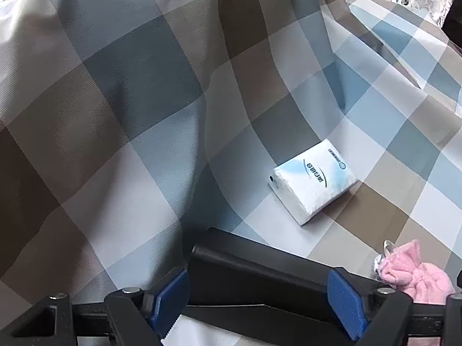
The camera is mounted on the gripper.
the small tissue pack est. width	5 centimetres
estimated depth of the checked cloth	20 centimetres
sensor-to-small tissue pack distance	29 centimetres
